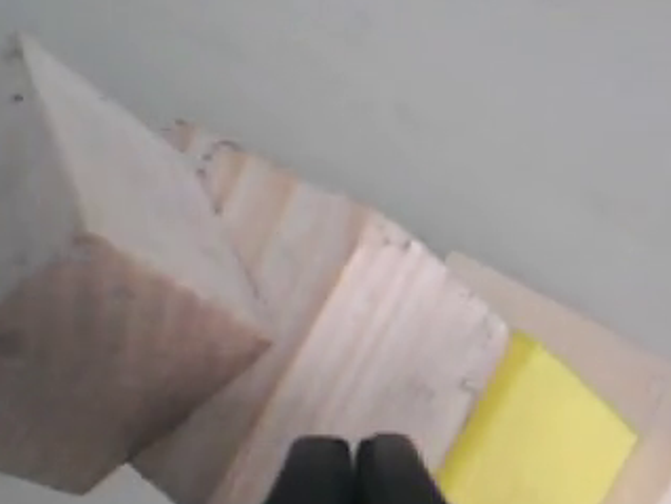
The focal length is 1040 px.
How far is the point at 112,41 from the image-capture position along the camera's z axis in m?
0.529

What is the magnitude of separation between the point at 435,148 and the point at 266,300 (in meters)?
0.245

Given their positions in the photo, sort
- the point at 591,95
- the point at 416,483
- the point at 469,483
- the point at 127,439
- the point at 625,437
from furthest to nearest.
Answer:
1. the point at 591,95
2. the point at 625,437
3. the point at 469,483
4. the point at 127,439
5. the point at 416,483

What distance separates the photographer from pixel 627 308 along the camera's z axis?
12.80 inches

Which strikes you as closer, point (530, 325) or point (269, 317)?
point (269, 317)

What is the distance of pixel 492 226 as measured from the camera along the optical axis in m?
0.364

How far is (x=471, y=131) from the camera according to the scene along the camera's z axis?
1.263ft

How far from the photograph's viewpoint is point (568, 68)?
37.3 cm

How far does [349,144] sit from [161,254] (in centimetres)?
28.7

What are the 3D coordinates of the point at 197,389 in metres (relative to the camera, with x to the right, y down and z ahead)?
(-0.020, 0.020, 0.149)

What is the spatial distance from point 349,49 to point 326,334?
300 mm

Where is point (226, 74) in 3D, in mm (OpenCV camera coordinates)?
(-50, -81, 472)

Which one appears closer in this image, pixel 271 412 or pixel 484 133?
pixel 271 412

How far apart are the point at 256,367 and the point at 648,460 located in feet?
0.369

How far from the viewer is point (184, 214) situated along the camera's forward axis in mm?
152

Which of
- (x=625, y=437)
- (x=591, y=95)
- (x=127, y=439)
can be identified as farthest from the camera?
(x=591, y=95)

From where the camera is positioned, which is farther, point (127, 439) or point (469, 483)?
point (469, 483)

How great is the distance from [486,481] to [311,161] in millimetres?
250

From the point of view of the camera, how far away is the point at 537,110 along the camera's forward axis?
0.373m

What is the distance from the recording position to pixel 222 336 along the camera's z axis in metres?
0.144

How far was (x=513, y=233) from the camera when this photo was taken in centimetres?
35.8

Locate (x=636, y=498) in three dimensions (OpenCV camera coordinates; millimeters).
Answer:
(64, 53, 224)

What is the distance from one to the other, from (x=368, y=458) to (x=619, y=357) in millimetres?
144
